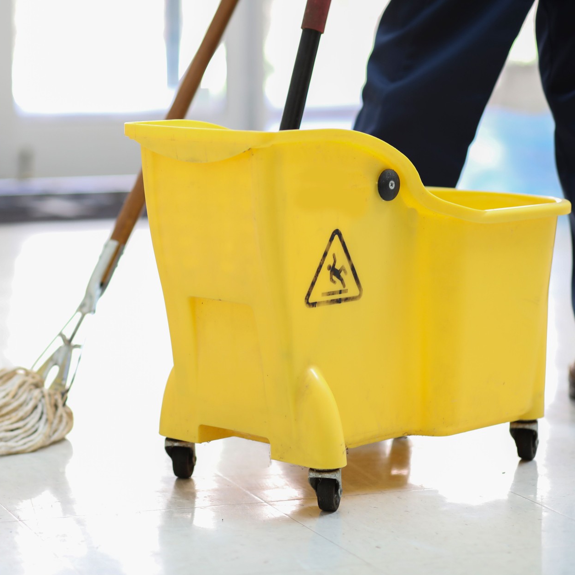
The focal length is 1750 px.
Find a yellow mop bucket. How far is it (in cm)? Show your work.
Position in the image: (337, 293)
Edge pixels: (154, 240), (542, 353)
Apparent size = √((542 - 154)² + (353 - 240)²) = 404 px
Actual size ≈ 51.2 cm
Distance from the camera = focal length · actual size / apparent size = 1750 · 51.2 / 404 = 221.8 cm
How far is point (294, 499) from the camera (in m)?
2.241
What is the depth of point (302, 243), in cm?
213.1
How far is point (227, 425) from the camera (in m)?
2.260
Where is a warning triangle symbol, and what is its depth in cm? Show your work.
Position in the image: (334, 275)
Edge pixels: (329, 304), (341, 231)
Apparent size = √((341 - 329)² + (304 - 231)²) = 74 px
Actual size ≈ 9.1 cm
Distance from the camera = focal length · actual size / apparent size = 1750 · 9.1 / 74 = 215.2 cm
